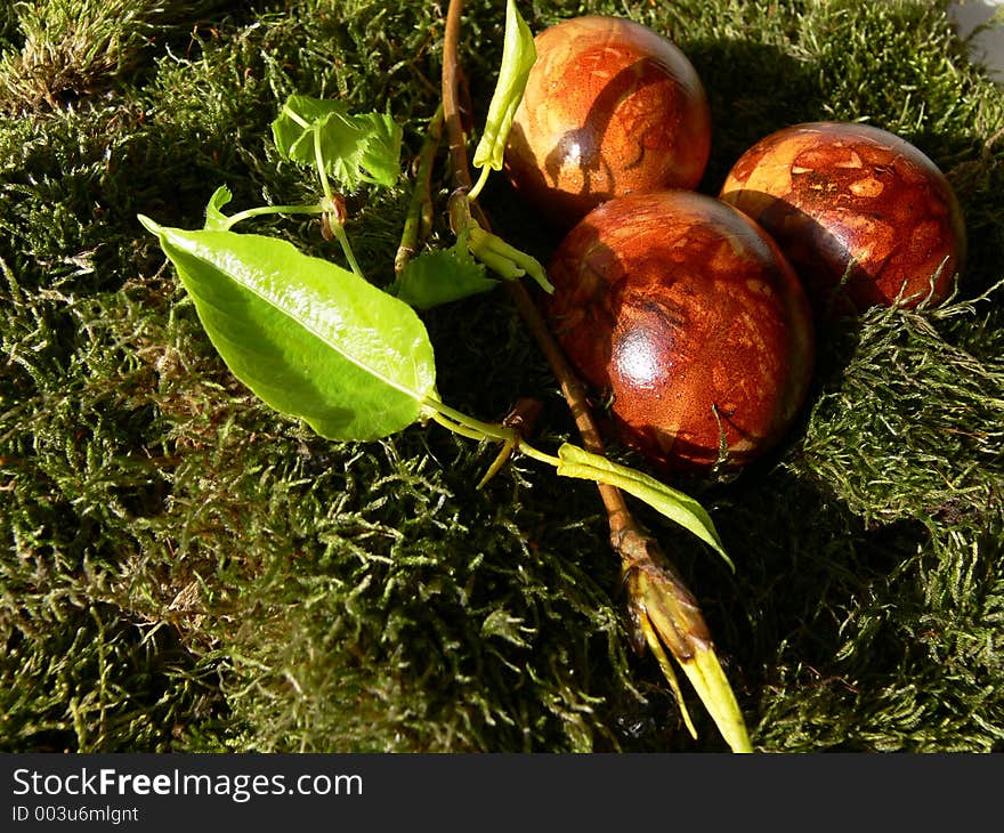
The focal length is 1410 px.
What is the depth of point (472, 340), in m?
0.27
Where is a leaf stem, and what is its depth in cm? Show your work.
Pixel: (421, 194)
Edge pixels: (398, 274), (442, 105)
Apparent size = √((442 − 398)² + (274 − 105)²) = 175 px
Real size ≈ 3.4 cm
Distance = focal length × real size ÷ apparent size = 1410 × 3.4 ÷ 175 = 27.4 cm
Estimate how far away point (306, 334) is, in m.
0.23
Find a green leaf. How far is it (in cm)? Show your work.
Pixel: (306, 332)
Edge pixels: (139, 218), (422, 410)
Apparent size = √((422 − 139)² + (410 − 218)²) = 342 px
Real size ≈ 5.5 cm
Distance = focal length × real size ÷ apparent size = 1410 × 5.5 ÷ 342 = 22.7 cm
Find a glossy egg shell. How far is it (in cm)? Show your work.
Pixel: (685, 326)
Edge pixels: (600, 208), (769, 447)
Apparent size = √((769 − 600)² + (447 − 208)²) = 293 px
Real size ≈ 5.3 cm
Distance = focal length × real size ÷ apparent size = 1410 × 5.3 ÷ 293 = 25.5 cm
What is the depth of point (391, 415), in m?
0.23
